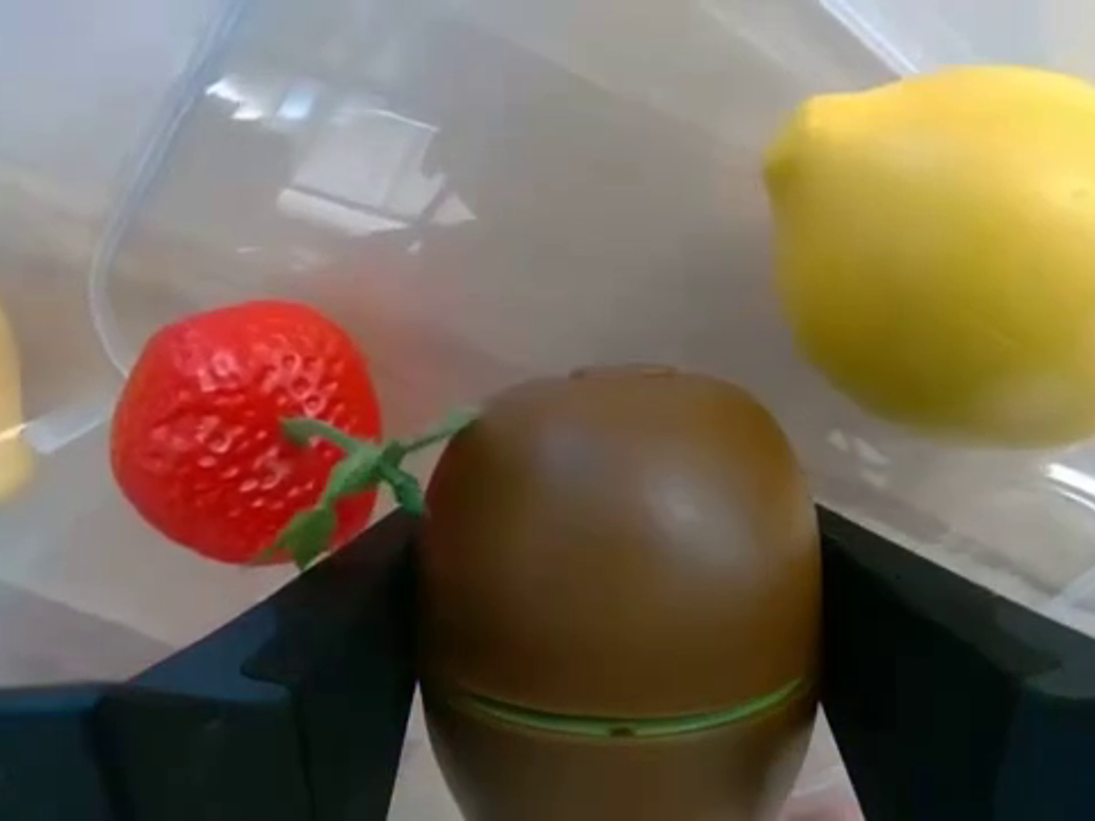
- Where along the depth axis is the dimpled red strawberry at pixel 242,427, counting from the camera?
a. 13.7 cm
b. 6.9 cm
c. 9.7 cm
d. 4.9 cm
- c
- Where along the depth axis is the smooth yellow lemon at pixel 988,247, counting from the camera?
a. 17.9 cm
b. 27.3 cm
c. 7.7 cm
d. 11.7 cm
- c
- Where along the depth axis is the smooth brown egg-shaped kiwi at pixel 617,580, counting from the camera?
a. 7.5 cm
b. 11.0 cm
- a
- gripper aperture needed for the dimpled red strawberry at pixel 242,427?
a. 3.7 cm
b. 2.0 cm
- a
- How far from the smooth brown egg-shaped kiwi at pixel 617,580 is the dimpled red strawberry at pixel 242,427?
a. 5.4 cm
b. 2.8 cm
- a
